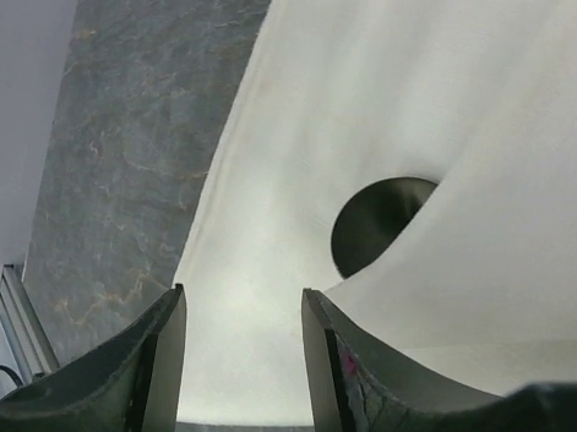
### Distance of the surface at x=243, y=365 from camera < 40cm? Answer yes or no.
yes

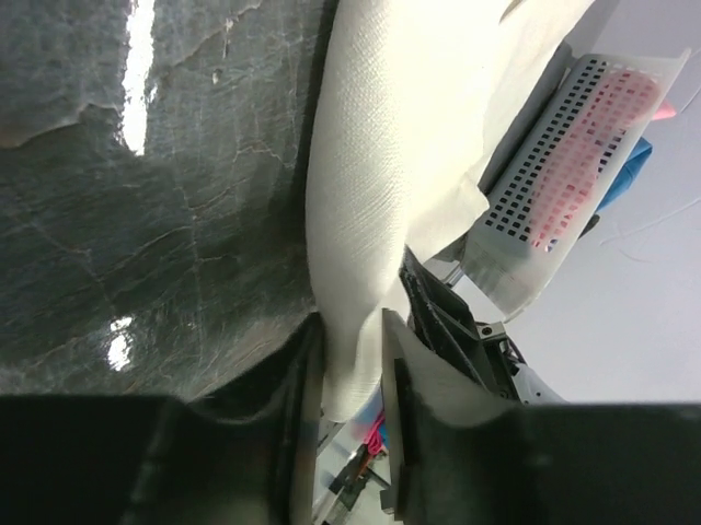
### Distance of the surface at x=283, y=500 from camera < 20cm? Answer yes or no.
yes

